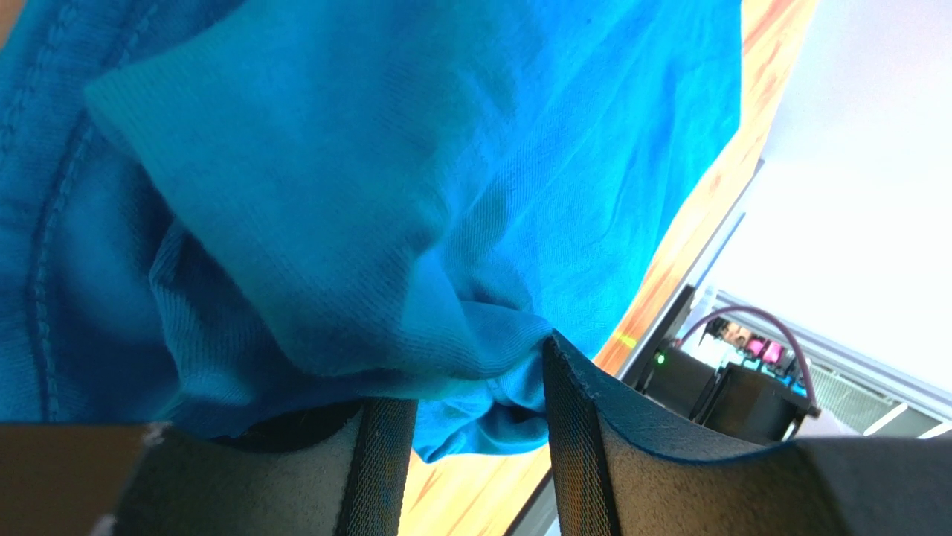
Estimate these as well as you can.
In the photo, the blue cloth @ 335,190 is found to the left of the gripper.
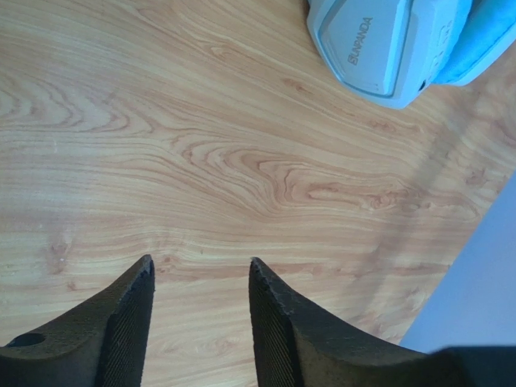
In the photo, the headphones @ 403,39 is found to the right of the gripper.
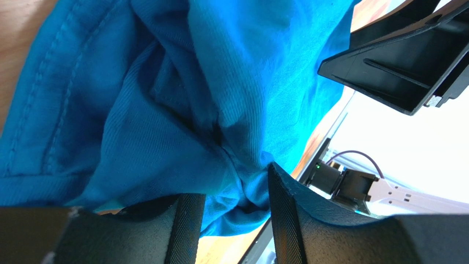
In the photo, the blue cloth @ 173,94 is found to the left of the gripper.
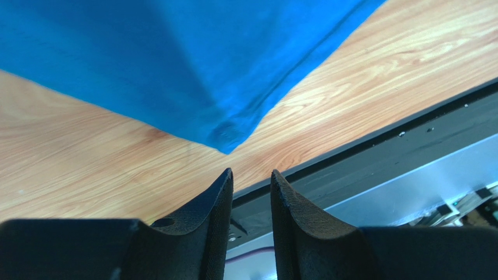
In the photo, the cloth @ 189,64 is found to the left of the gripper.
